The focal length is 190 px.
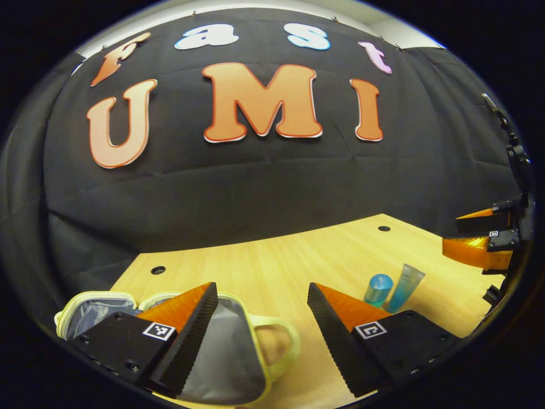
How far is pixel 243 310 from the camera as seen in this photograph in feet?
0.846

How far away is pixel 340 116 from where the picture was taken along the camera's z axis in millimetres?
554

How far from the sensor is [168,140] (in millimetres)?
451

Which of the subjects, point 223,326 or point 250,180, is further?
point 250,180

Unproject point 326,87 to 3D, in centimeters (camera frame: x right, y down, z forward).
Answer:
(20.1, -48.1, 50.8)

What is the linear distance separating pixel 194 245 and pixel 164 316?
59.0cm

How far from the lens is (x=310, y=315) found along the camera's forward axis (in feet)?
0.980

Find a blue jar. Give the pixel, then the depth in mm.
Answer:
(377, 288), 214 mm

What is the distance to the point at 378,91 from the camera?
21.22 inches

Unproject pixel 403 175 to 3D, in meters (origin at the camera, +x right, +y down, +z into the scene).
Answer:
(0.653, -0.167, 0.720)

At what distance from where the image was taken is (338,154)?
60.3cm

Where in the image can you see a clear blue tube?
[403, 287]

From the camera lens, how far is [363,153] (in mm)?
628

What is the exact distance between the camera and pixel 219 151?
1.662 ft

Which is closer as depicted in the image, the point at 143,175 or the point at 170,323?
the point at 170,323

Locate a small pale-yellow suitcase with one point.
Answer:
(234, 352)

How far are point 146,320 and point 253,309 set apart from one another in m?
0.337

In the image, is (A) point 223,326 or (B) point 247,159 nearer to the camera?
(A) point 223,326

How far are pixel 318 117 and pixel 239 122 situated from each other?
267 millimetres

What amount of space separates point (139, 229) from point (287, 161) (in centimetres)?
59.5
